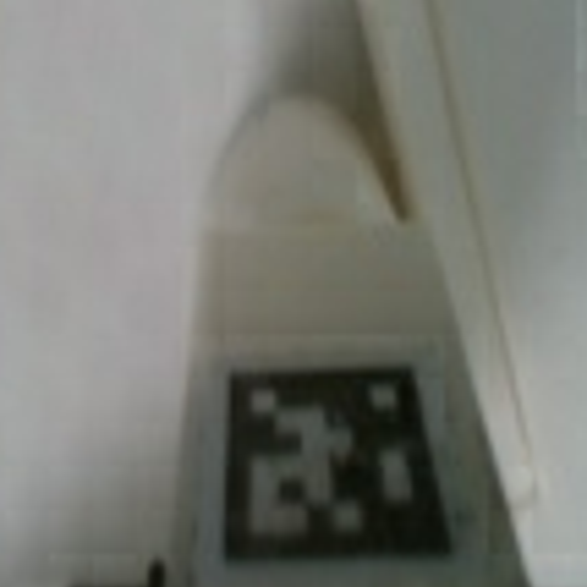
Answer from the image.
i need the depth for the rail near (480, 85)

about 12cm

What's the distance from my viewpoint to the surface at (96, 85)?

about 14cm

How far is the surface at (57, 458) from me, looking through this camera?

about 15cm

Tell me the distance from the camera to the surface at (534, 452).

about 13cm

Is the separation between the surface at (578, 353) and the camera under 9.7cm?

no

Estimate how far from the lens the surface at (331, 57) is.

about 14cm

